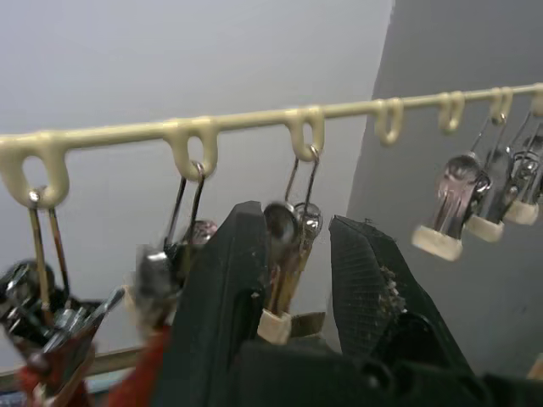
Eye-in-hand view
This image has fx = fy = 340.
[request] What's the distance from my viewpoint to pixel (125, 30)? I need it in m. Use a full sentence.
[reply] The camera is separated from pixel (125, 30) by 0.528 metres.
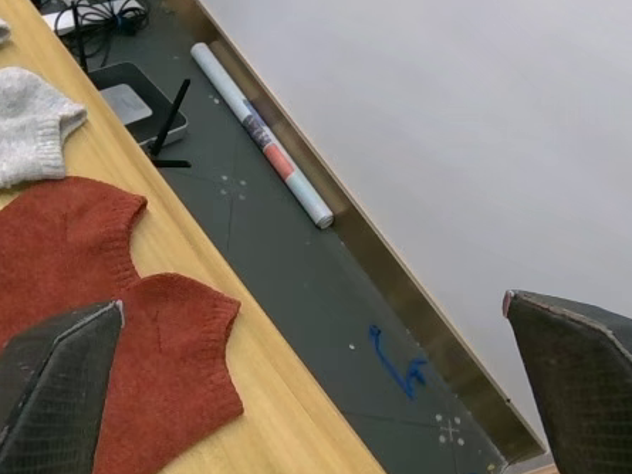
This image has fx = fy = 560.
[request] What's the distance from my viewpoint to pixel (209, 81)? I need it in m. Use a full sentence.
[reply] The camera is separated from pixel (209, 81) by 1.408 metres.
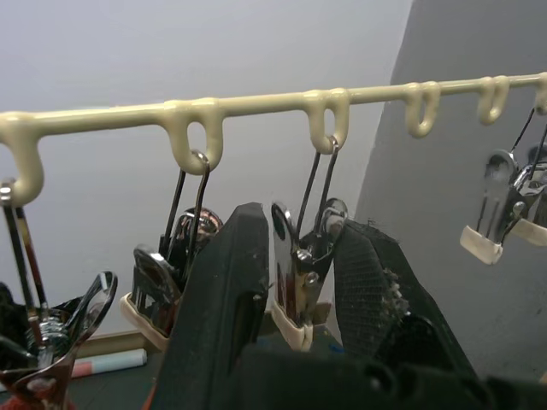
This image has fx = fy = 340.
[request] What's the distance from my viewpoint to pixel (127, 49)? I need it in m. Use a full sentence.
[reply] The camera is separated from pixel (127, 49) by 0.549 metres.
